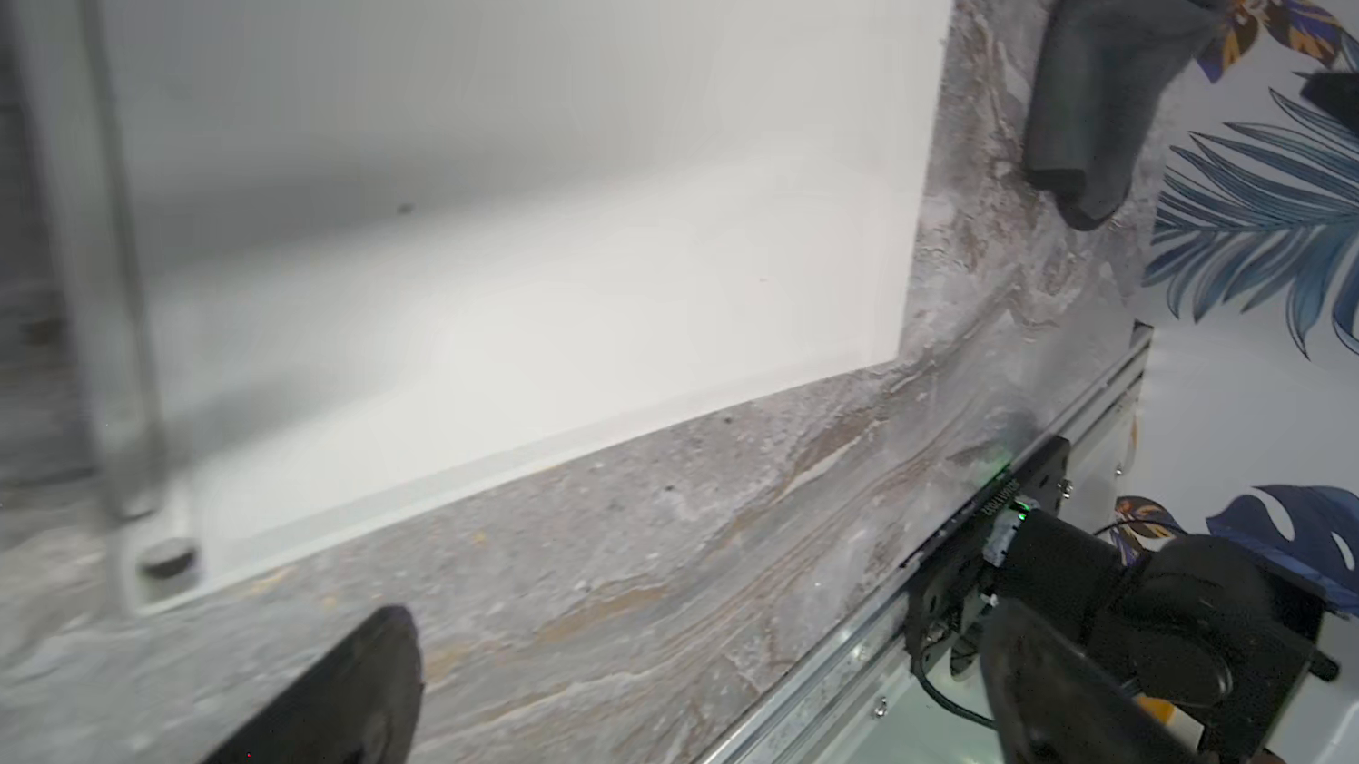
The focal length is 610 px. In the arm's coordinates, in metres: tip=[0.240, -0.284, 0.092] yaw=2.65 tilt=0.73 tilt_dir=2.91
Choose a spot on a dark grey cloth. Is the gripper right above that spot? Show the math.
Dark grey cloth: pixel (1143, 3)
Going straight down, the gripper lands at: (493, 441)
Gap right in the picture: about 0.320 m
Gap up in the picture: about 0.120 m
Picture right, in the arm's axes = (cos(yaw), sin(yaw)) = (cos(2.65), sin(2.65)) = (-0.882, 0.472)
Picture up, in the arm's axes = (-sin(yaw), cos(yaw)) = (-0.472, -0.882)
Move = gap right * picture right + gap up * picture up = 0.320 * (-0.882, 0.472) + 0.120 * (-0.472, -0.882) = (-0.339, 0.045) m
New position = tip + move = (0.240, -0.284) + (-0.339, 0.045) = (-0.099, -0.239) m
Distance to move = sqrt((-0.339)^2 + 0.045^2) = 0.342 m
Lined up (within 0.02 m)? 0.342 >= 0.02, so no
